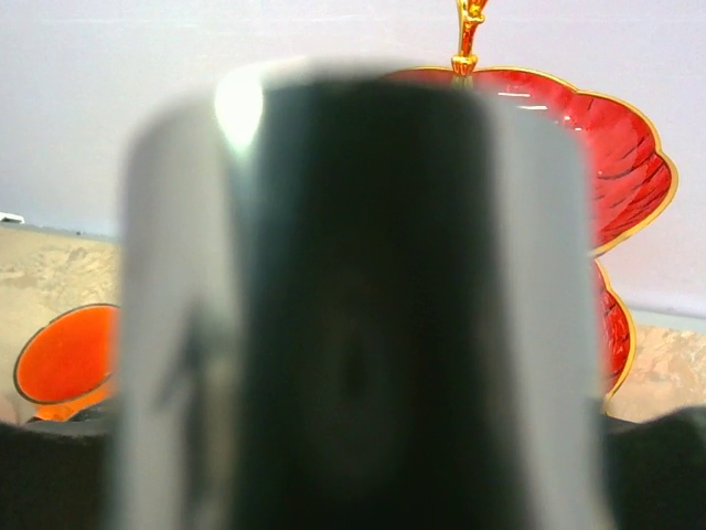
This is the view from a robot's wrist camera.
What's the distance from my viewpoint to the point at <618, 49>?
Roughly 32.3 cm.
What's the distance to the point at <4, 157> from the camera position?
Roughly 56.6 cm.
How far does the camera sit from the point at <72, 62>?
Roughly 44.7 cm.
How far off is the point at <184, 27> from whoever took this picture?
Roughly 39.4 cm.
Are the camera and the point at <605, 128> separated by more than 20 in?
Nope.
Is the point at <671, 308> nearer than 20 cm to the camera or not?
Nope.
